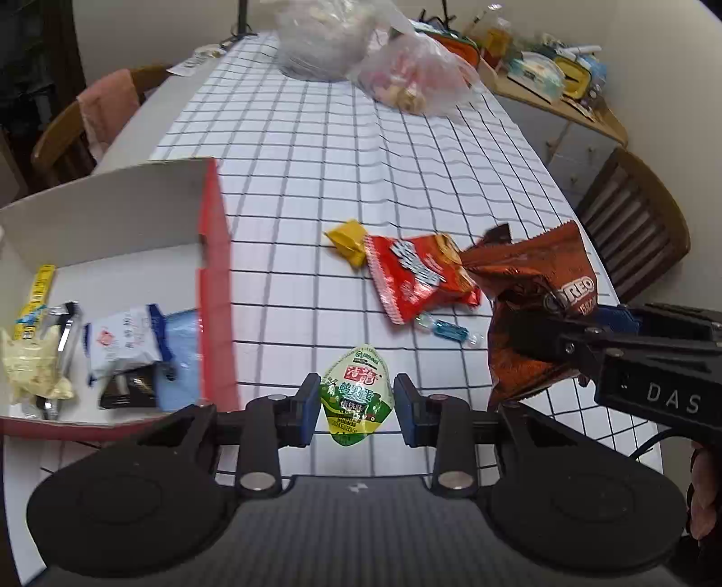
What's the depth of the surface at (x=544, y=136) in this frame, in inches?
Around 31.6 inches.
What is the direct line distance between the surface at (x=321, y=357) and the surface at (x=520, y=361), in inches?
About 7.0 inches, straight-line.
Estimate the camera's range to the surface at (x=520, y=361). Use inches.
That's 6.2 inches.
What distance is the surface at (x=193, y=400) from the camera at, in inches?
About 9.4 inches from the camera.
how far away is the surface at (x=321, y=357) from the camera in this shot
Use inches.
It's about 11.4 inches away.
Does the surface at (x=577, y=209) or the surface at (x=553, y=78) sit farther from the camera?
The surface at (x=577, y=209), it's more distant.
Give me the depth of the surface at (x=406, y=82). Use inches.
Its depth is about 20.2 inches.
